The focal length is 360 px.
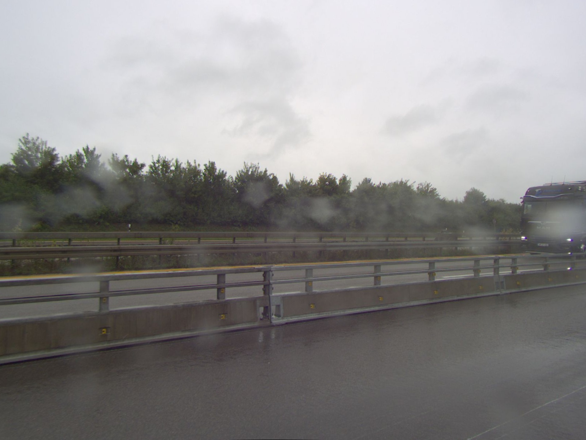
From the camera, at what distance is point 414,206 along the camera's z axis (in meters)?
57.0

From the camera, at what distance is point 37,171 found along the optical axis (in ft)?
103

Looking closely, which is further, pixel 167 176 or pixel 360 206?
pixel 360 206

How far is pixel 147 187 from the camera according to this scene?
117 feet

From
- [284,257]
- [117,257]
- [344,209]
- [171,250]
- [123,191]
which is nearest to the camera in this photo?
[117,257]

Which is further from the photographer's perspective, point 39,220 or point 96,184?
point 96,184

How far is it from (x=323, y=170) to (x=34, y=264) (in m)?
41.4

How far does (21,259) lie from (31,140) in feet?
89.1

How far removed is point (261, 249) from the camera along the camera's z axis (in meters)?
14.0

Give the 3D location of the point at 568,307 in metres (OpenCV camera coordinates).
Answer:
(7.75, 2.37, 10.50)

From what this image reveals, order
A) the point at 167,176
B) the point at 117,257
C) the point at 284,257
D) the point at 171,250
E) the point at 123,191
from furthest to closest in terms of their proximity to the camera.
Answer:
the point at 167,176 → the point at 123,191 → the point at 284,257 → the point at 171,250 → the point at 117,257

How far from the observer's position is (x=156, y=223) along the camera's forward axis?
117ft

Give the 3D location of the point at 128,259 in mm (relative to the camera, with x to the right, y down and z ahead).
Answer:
(-5311, 1207, 11416)

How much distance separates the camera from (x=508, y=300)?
8.85m

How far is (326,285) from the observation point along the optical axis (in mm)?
8765

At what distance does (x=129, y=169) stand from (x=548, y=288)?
112 feet

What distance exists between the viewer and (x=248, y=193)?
42008 millimetres

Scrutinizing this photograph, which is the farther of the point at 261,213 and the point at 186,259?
the point at 261,213

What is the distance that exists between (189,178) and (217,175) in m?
3.11

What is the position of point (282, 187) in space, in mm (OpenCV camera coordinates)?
(-1357, -3838, 44672)

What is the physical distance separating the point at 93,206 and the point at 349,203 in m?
30.1

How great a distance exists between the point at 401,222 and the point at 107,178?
39776mm

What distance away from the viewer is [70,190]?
3294 cm
